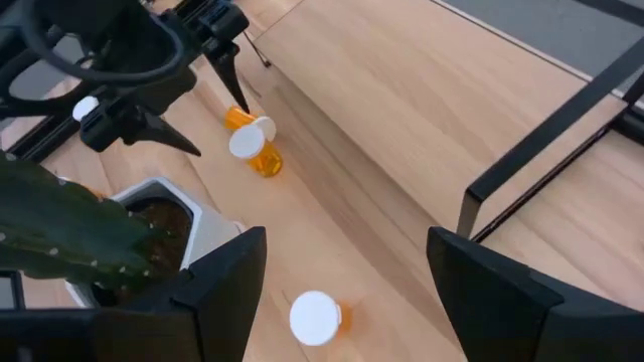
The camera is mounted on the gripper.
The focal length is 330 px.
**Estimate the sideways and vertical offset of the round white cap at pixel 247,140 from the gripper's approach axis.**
Left: 0.096m, then down: 0.033m

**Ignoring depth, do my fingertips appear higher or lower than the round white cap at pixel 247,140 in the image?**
Lower

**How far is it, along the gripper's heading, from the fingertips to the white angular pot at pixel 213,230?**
About 0.171m

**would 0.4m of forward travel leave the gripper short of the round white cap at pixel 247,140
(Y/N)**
N

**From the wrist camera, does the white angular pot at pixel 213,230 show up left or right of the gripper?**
Left

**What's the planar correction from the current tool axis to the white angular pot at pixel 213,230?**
Left: 0.108m, then down: 0.092m

